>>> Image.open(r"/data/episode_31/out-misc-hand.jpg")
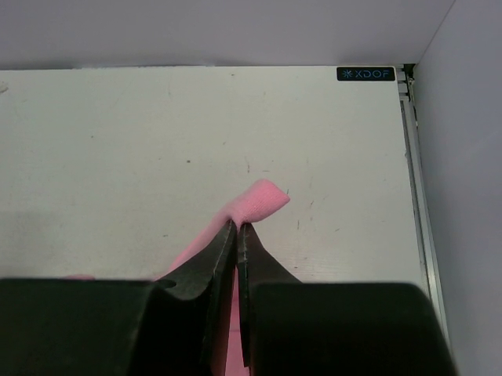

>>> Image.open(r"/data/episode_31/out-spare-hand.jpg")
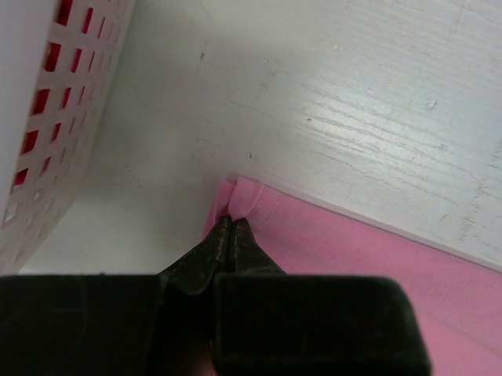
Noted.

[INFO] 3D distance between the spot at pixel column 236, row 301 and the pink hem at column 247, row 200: 11.7cm
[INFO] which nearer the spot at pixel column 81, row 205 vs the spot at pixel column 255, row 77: the spot at pixel column 255, row 77
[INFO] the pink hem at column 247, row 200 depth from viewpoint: 15.0cm
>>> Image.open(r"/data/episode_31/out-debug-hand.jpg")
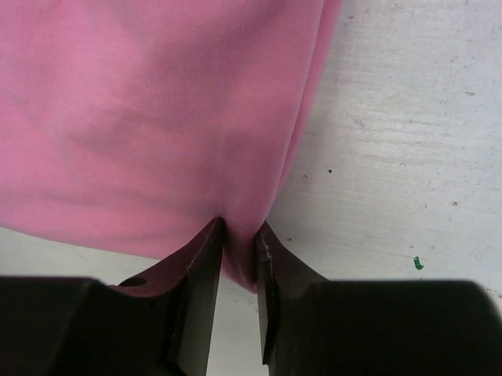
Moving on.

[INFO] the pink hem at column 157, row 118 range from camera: 12.6cm
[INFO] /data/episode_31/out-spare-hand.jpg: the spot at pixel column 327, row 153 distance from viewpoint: 14.3cm
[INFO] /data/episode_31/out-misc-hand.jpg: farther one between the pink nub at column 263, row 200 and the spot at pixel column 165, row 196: the spot at pixel column 165, row 196
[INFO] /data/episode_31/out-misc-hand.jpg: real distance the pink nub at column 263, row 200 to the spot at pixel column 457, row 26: 51.2cm
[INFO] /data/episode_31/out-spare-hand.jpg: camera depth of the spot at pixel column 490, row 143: 13.5cm
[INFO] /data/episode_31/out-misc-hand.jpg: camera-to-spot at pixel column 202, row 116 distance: 59.9cm
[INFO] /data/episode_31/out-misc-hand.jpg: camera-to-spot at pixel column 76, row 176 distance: 57.6cm
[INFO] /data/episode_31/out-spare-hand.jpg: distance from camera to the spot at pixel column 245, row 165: 14.8cm
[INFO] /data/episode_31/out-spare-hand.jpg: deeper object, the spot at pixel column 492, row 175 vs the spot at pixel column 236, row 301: the spot at pixel column 492, row 175
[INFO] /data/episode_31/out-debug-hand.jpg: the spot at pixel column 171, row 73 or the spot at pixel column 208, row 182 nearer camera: the spot at pixel column 171, row 73
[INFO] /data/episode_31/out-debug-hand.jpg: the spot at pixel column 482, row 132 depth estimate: 11.1cm
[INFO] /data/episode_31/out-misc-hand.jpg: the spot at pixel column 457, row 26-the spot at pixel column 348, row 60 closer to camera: the spot at pixel column 457, row 26
